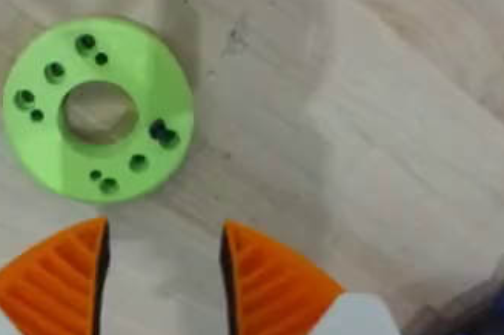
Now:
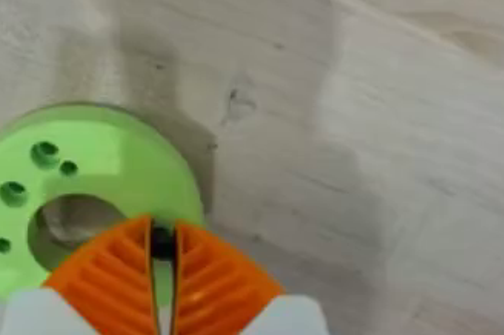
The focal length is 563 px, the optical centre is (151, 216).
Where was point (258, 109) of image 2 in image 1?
[249, 49]
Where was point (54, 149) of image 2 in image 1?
[93, 43]
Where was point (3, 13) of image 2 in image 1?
out of view
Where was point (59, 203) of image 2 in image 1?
[88, 86]
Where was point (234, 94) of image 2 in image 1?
[234, 33]
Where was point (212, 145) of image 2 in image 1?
[210, 71]
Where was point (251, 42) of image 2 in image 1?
out of view
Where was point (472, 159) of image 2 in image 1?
[391, 119]
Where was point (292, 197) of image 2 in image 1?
[260, 125]
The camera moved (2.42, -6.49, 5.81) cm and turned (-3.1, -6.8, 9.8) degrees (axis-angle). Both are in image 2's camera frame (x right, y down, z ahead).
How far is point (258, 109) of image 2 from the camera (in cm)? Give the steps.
Same point in image 1: (249, 49)
Lens distortion: small
Without the rotation = (249, 49) rotated by (3.1, 6.8, -9.8) degrees = (288, -10)
Shift in y = -10 - 109 = -119 px
Pixels from centre = -10 - 216 = -226 px
Depth = (focal length * move down - pixels from centre * move ahead) / shift = (563 * (-6.49) - (-226) * 5.81) / (-119) = (-3653.87 - (-1313.06)) / (-119) = -2340.81 / (-119) = 19.7 cm
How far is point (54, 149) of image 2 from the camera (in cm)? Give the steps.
Same point in image 1: (93, 43)
Lens distortion: small
Without the rotation = (93, 43) rotated by (3.1, 6.8, -9.8) degrees = (128, 18)
Shift in y = 18 - 149 = -131 px
Pixels from centre = 18 - 216 = -198 px
Depth = (focal length * move down - pixels from centre * move ahead) / shift = (563 * (-6.49) - (-198) * 5.81) / (-131) = (-3653.87 - (-1150.38)) / (-131) = -2503.49 / (-131) = 19.1 cm
